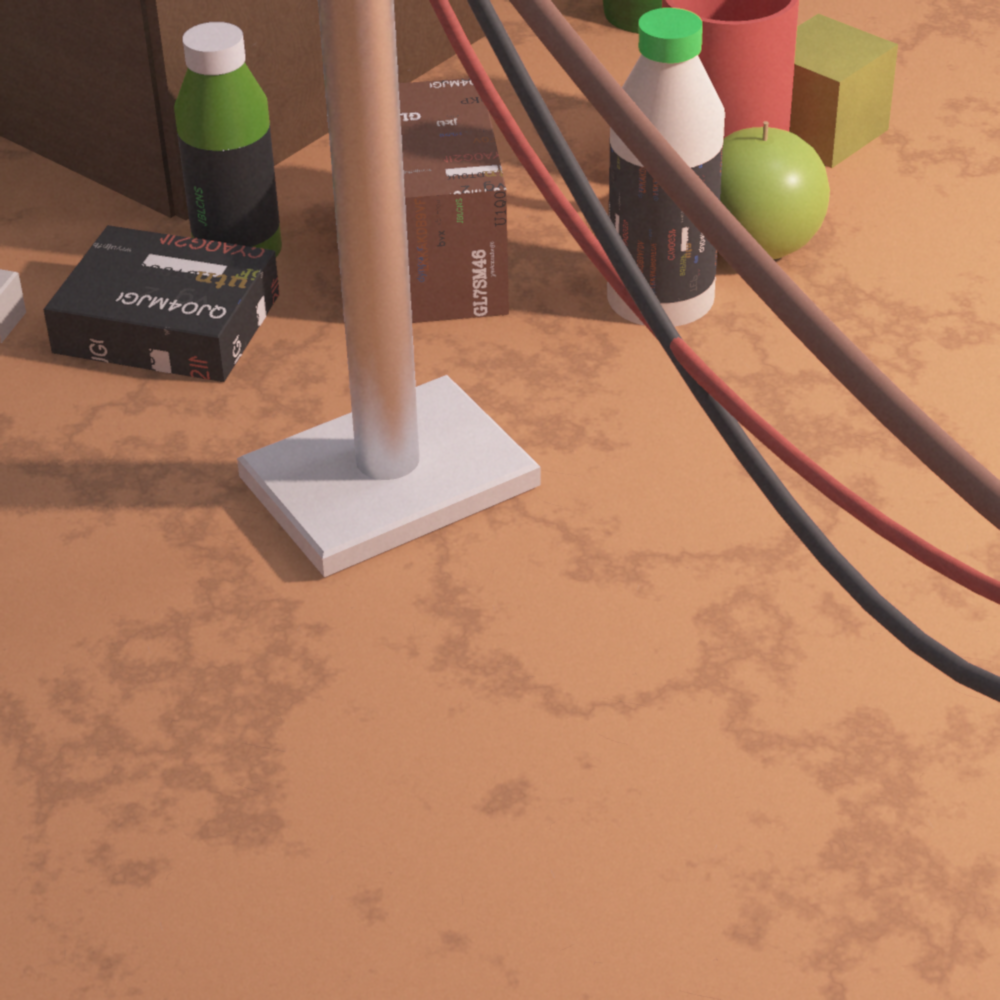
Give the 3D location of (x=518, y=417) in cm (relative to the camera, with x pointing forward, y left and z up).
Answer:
(105.0, -0.9, 4.0)

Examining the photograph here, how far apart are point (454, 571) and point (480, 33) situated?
48.5 centimetres

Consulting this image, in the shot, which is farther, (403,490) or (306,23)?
(306,23)

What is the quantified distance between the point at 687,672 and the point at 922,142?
0.451m

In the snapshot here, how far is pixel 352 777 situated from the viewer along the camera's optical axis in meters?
0.875

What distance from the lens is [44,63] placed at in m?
1.189

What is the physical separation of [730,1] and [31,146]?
40.7cm

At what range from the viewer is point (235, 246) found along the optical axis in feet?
3.660

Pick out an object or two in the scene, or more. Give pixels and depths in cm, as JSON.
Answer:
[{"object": "bottle", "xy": [697, 139], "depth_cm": 103.5}]

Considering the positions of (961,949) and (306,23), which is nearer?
(961,949)

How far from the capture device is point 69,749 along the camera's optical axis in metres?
0.890

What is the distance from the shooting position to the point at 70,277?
109.7 centimetres

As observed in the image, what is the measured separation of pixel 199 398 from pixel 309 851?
0.299 m

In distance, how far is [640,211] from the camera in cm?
106.2

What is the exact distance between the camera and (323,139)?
1.249 metres

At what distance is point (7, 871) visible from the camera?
0.842 meters

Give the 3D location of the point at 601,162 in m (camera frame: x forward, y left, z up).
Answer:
(1.224, -0.058, 0.192)

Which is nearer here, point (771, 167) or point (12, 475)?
point (12, 475)
